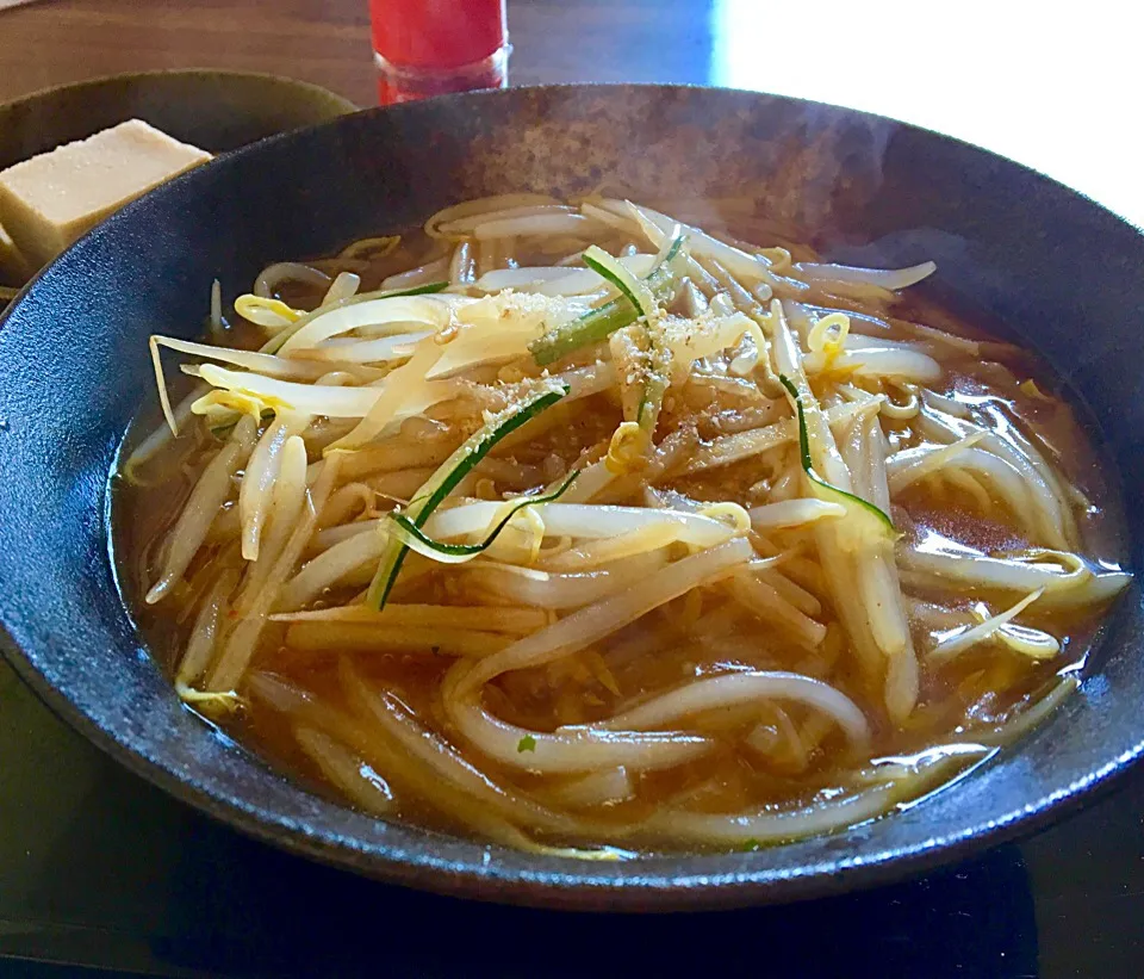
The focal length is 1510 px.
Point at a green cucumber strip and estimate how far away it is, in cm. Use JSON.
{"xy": [452, 481], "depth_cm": 23.8}
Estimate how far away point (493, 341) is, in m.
0.262
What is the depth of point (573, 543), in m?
0.239
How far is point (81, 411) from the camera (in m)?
0.266
